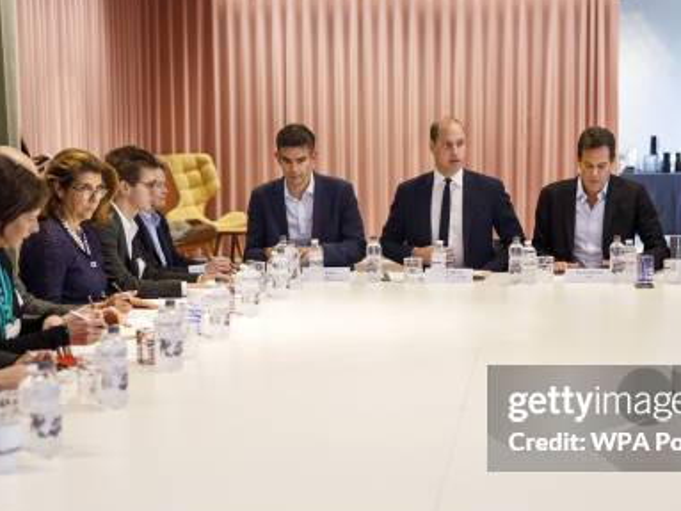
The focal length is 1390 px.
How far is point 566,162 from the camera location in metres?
12.5

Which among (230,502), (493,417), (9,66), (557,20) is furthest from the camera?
(557,20)

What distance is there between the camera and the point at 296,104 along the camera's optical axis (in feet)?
41.8

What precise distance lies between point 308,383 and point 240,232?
7633mm

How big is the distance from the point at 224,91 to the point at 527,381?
9175mm

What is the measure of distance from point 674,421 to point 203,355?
5.23 feet

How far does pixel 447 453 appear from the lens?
300cm

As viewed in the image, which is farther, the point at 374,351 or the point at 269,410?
the point at 374,351

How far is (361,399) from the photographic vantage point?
3.58m

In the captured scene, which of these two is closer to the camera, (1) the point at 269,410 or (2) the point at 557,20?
(1) the point at 269,410

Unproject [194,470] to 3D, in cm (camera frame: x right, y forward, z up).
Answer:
(-30, 282, -44)

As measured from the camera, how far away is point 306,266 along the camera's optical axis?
21.4 ft

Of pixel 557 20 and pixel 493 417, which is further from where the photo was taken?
pixel 557 20

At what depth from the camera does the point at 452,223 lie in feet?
23.2

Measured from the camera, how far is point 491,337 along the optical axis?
15.2 ft

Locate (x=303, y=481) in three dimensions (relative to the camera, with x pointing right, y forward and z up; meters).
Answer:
(-0.07, 2.75, -0.45)

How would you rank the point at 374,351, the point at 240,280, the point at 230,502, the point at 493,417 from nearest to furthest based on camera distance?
1. the point at 230,502
2. the point at 493,417
3. the point at 374,351
4. the point at 240,280

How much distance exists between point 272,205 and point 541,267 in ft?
4.87

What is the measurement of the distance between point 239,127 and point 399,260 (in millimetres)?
5809

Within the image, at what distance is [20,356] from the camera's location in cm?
406

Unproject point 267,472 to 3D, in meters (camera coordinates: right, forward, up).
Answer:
(-0.15, 2.82, -0.44)

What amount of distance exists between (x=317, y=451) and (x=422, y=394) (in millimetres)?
715

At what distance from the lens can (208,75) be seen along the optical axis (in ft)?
41.6
